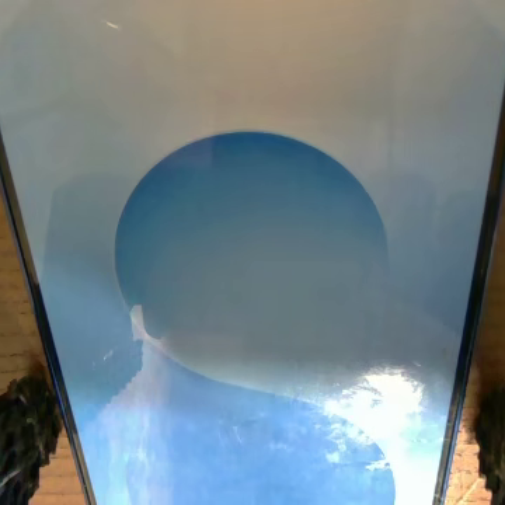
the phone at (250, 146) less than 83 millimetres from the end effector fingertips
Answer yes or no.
Yes

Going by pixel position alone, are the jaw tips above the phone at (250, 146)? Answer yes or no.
No

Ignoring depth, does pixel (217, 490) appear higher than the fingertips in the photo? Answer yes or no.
No

